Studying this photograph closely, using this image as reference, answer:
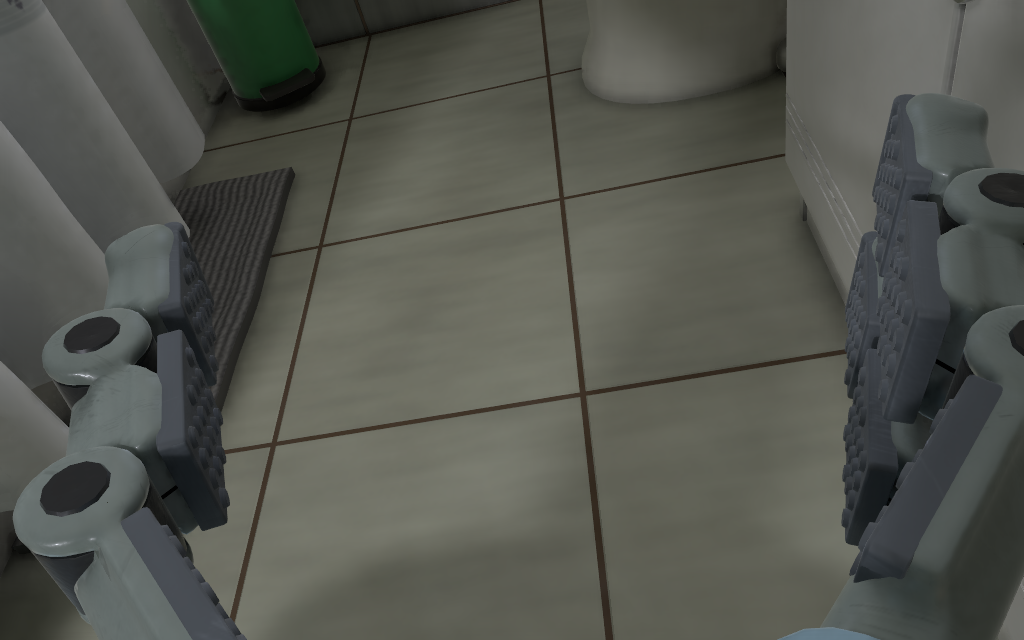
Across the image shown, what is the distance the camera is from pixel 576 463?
2.477 ft

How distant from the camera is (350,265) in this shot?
3.449 feet

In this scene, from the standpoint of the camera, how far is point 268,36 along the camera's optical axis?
4.410 feet

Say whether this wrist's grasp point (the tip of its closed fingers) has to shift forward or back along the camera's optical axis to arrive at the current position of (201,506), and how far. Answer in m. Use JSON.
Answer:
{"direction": "back", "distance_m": 0.036}

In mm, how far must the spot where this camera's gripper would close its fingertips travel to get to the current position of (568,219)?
881

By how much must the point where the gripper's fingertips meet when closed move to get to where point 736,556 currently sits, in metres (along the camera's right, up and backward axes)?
(0.179, -0.207, -0.511)

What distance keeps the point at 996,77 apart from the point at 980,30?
2.7cm

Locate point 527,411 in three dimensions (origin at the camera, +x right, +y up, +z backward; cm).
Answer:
(1.6, -9.2, -81.2)

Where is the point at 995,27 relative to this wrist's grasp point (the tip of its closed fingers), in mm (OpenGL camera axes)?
(227, 124, -239)

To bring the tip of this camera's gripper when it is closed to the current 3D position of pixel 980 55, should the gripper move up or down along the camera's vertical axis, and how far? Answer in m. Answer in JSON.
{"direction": "up", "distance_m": 0.117}

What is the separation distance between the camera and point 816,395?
748mm

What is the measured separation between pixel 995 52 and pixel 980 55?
0.051 ft

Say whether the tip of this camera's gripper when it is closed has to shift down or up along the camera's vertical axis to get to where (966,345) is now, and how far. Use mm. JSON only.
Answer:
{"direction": "down", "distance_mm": 17}

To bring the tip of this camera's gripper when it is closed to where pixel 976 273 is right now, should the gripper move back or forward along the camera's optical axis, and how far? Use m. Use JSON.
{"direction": "back", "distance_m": 0.053}

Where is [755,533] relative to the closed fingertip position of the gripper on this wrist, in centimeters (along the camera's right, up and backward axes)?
(19.8, -19.1, -52.1)

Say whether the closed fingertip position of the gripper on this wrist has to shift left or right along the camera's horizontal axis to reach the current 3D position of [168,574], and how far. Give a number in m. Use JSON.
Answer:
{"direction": "left", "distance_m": 0.039}

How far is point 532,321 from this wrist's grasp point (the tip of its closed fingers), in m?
0.76

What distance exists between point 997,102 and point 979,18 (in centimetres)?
4.3

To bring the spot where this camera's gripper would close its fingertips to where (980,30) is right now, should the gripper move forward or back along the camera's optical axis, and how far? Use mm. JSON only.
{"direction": "forward", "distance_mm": 254}

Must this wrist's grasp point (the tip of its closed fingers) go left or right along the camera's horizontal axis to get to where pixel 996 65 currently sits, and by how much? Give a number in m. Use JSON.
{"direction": "right", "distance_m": 0.231}
